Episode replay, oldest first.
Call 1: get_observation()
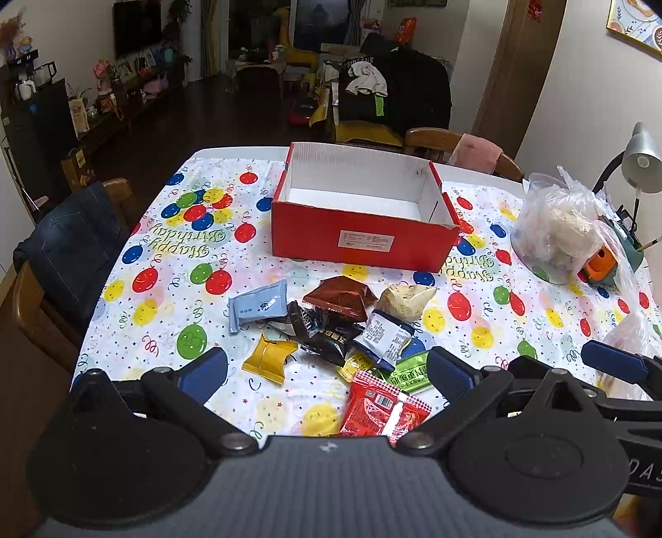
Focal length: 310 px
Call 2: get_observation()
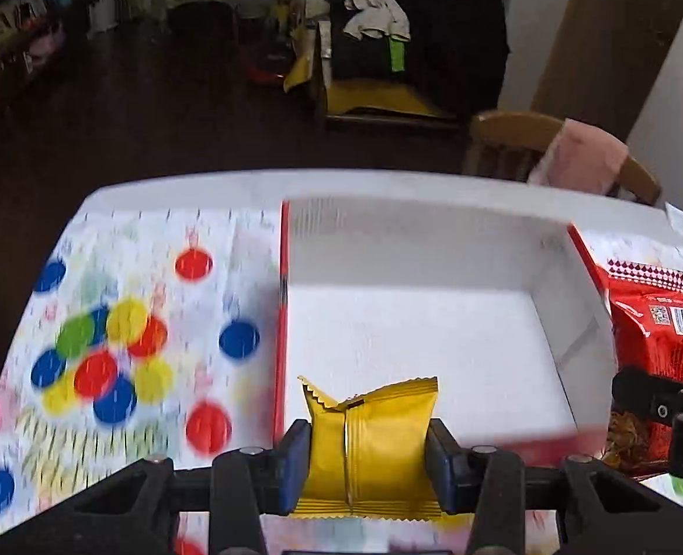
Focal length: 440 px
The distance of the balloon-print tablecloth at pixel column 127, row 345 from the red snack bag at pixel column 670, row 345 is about 41.0 centimeters.
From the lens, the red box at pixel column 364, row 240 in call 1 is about 45.7 centimeters away.
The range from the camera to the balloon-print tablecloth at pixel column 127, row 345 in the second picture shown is 37.0 centimeters.
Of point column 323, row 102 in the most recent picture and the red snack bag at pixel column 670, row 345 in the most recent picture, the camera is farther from point column 323, row 102 in the most recent picture.
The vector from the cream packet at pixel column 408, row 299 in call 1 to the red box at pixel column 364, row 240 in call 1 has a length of 11.6 centimeters.
